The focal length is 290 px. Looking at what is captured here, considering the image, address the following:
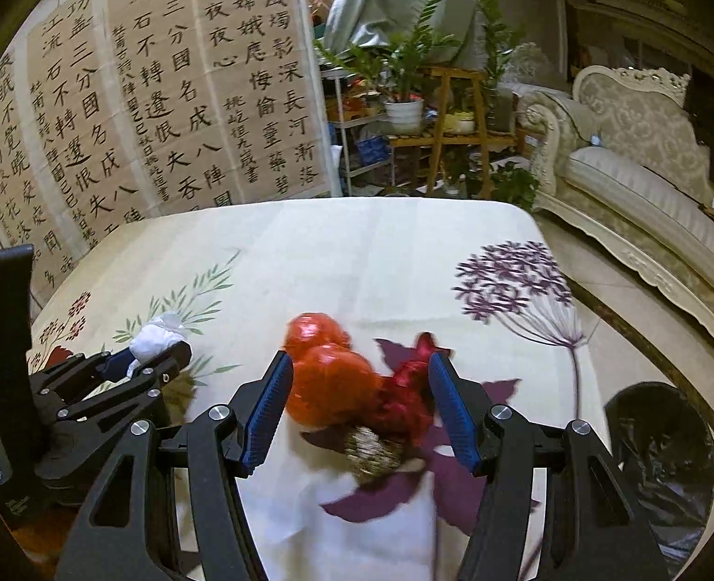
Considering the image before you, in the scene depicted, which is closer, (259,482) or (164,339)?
(259,482)

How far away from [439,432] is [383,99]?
1.393m

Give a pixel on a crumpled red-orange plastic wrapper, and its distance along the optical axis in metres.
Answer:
(333, 385), 0.133 metres

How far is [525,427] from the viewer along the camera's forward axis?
0.065 m

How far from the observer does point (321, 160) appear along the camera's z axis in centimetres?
95.7

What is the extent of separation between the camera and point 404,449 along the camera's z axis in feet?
0.460

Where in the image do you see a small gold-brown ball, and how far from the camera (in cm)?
(375, 453), 12.7 cm

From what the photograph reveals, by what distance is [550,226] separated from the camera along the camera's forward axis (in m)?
1.278

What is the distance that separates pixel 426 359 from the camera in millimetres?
153

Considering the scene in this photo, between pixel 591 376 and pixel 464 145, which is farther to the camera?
pixel 464 145

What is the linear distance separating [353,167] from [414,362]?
129.7cm

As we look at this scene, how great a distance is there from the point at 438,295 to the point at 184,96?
886mm

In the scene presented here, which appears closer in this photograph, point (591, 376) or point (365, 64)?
point (591, 376)

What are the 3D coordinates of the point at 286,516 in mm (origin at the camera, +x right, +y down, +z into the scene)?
(-39, 123, 116)

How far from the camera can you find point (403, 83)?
913 mm

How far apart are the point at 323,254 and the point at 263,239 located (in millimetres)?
84

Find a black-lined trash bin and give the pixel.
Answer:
[662, 455]

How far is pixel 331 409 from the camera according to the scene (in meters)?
0.136

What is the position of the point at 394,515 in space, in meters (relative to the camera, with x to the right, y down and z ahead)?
(0.019, 0.116, 0.113)

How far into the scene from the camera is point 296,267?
0.266 m
